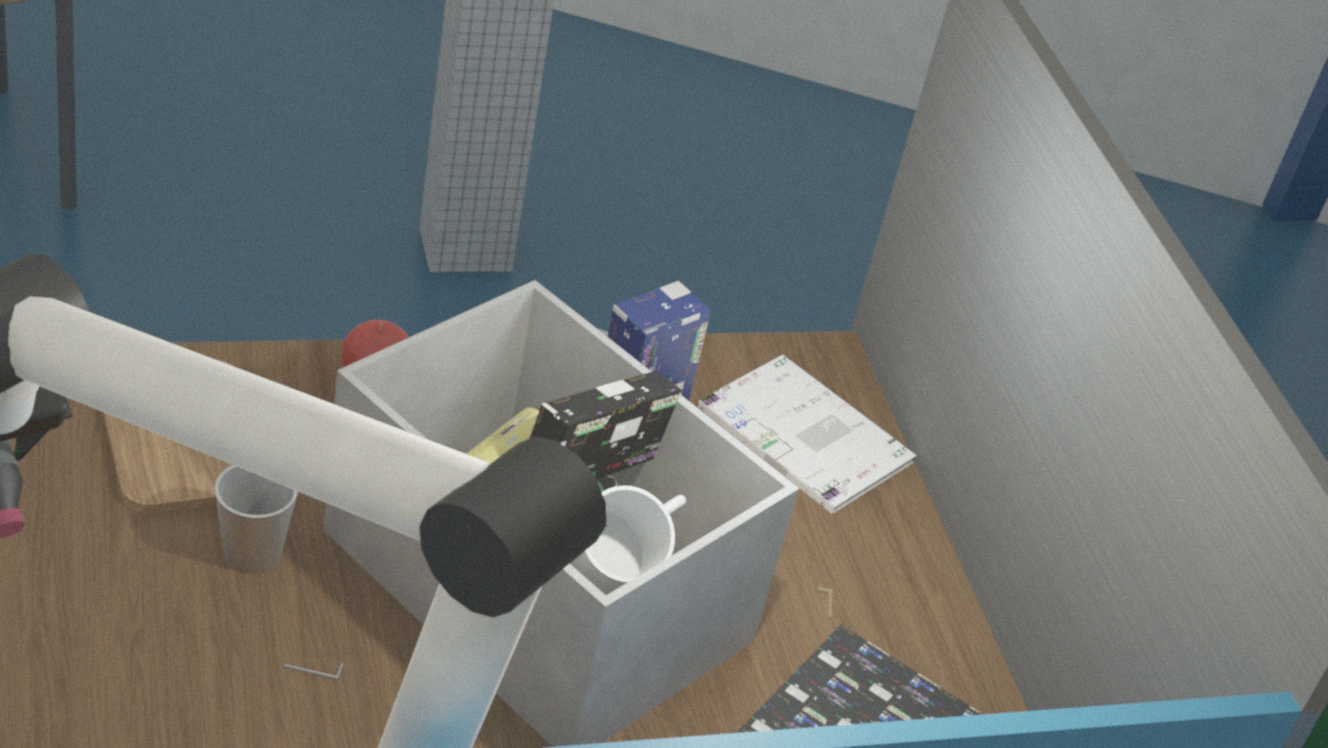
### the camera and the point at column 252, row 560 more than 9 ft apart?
no

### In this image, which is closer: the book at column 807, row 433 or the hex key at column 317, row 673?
the hex key

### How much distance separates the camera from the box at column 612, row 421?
6.3 ft

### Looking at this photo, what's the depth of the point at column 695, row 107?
13.6 ft

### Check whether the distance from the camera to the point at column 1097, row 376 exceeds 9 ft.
no

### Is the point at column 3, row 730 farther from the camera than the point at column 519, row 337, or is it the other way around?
the point at column 519, row 337

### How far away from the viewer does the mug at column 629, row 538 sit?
6.4 ft

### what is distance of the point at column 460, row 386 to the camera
6.9 ft

